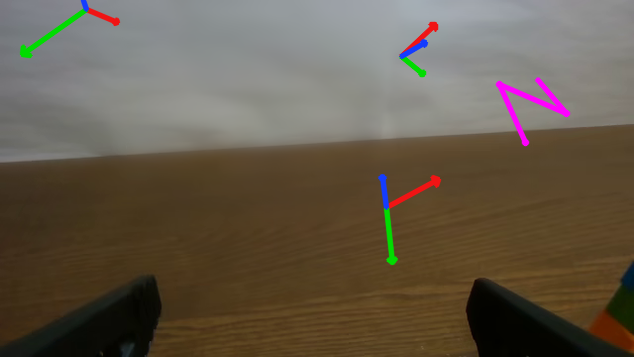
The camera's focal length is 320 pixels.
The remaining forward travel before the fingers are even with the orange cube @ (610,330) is 94 millimetres.
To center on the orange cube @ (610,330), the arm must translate right.
